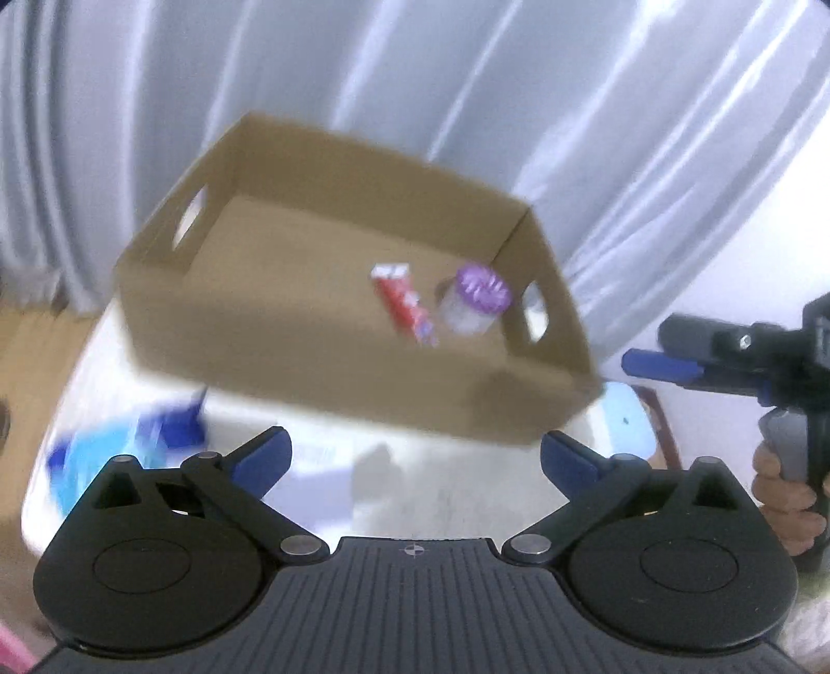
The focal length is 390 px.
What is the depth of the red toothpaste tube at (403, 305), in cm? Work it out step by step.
Actual size ≈ 3.3 cm
Opposite edges: (389, 312), (419, 299)
Size in the image = sqrt((419 - 389)^2 + (312 - 299)^2) = 33 px
Distance from the camera = focal length * actual size / size in the image = 390 * 3.3 / 33 = 39.0 cm
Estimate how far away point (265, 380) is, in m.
0.274
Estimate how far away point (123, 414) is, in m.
0.237
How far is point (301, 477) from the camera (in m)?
0.264
